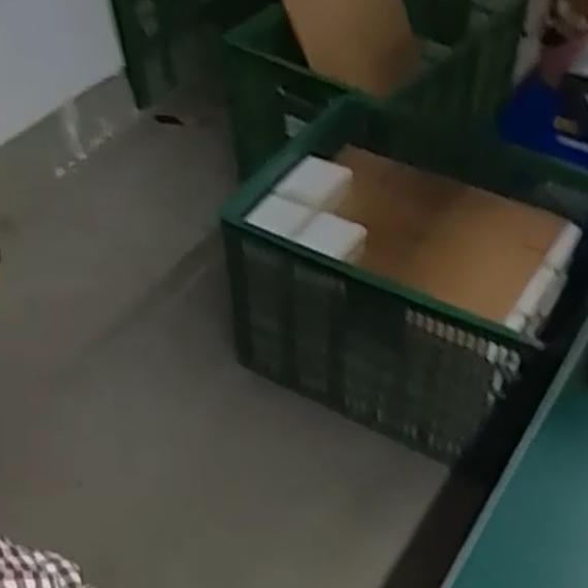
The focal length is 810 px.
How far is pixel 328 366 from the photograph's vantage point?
1.66 meters

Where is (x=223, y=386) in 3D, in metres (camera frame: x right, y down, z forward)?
(-0.162, 0.213, 1.847)

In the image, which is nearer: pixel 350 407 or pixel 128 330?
pixel 350 407

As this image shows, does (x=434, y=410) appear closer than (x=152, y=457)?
Yes

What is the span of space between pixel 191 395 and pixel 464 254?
72.4 cm

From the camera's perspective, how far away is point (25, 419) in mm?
1959

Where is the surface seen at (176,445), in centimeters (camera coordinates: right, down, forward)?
(-28.4, 36.7, 193.1)

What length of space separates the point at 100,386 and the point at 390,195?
82.9 centimetres

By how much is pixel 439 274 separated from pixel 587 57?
0.49 m

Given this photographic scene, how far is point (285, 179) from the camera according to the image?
1.65 m

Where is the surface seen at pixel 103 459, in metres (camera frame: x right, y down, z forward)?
(-0.471, 0.410, 1.965)

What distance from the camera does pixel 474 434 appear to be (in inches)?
63.85

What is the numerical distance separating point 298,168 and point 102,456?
855mm

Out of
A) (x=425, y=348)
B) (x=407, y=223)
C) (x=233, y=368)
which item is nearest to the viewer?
(x=425, y=348)

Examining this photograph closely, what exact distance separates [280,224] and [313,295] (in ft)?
0.48

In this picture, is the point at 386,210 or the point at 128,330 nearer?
the point at 386,210

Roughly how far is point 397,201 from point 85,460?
98.2 centimetres

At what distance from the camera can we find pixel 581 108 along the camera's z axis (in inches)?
65.40

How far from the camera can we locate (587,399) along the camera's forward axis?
747mm

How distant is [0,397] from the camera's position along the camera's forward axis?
1953 millimetres

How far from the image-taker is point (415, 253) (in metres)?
1.60

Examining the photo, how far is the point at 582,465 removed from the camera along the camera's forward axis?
72.3 cm

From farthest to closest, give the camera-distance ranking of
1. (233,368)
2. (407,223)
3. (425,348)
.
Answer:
(233,368)
(407,223)
(425,348)
